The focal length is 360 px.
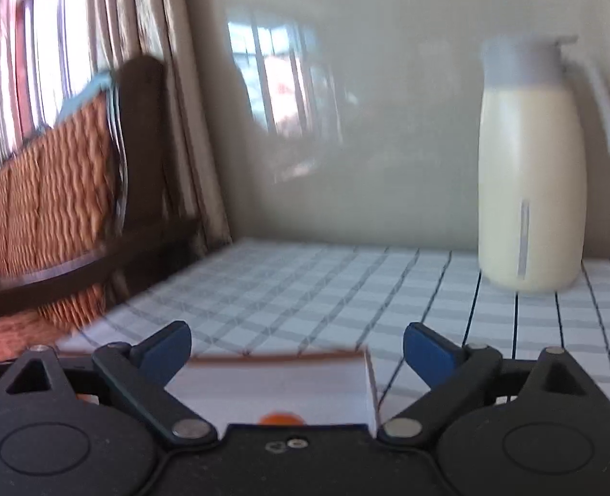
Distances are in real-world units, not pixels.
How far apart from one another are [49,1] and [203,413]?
2011 mm

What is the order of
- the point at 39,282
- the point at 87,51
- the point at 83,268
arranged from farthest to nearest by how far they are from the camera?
the point at 87,51 → the point at 83,268 → the point at 39,282

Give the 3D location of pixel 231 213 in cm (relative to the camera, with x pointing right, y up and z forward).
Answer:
(-15.2, 7.0, 72.7)

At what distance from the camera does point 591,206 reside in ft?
1.232

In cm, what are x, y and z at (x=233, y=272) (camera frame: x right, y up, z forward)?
(-10.7, -3.8, 53.6)

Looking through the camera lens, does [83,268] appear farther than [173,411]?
Yes

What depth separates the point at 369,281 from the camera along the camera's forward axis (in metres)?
0.443

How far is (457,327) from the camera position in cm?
31.8

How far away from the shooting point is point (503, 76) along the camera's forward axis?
0.294 meters

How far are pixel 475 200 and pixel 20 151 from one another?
5.048 ft

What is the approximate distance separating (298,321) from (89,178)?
520 mm

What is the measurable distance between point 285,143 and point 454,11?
0.356 m

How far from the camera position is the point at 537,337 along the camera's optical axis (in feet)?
0.888

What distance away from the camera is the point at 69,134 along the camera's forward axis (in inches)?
26.45

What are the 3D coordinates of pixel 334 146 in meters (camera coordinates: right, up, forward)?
(0.048, 0.162, 0.563)

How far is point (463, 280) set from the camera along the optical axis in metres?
0.401

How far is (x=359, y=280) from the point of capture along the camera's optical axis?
1.480 ft

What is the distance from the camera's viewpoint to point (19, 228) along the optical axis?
38.13 inches

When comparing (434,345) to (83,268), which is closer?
(434,345)

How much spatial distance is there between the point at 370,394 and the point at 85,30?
0.996 meters

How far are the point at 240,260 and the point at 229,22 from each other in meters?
0.448

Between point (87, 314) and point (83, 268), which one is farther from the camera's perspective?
point (87, 314)

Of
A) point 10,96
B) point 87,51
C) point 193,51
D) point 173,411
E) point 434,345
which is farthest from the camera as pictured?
point 10,96
